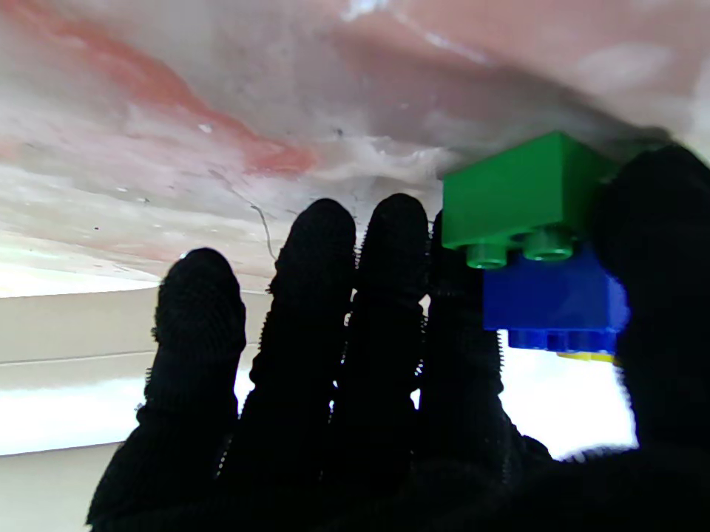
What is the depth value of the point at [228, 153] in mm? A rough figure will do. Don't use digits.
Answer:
one hundred four millimetres
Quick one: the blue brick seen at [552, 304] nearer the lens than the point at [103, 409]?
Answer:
yes
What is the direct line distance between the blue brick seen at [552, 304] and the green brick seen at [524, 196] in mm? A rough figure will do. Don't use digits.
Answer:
twenty-five millimetres
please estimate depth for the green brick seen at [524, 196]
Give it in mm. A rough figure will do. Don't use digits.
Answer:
eighty-three millimetres
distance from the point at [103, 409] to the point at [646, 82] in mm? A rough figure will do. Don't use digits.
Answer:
four hundred thirty-seven millimetres
